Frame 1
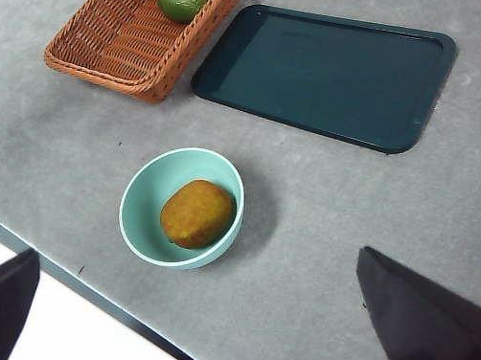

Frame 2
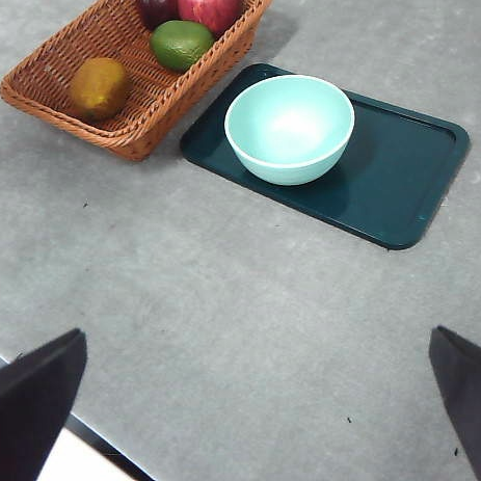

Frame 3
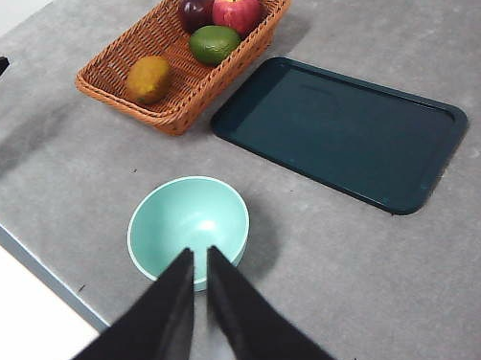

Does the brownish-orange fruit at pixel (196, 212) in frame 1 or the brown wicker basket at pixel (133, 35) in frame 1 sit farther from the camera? the brown wicker basket
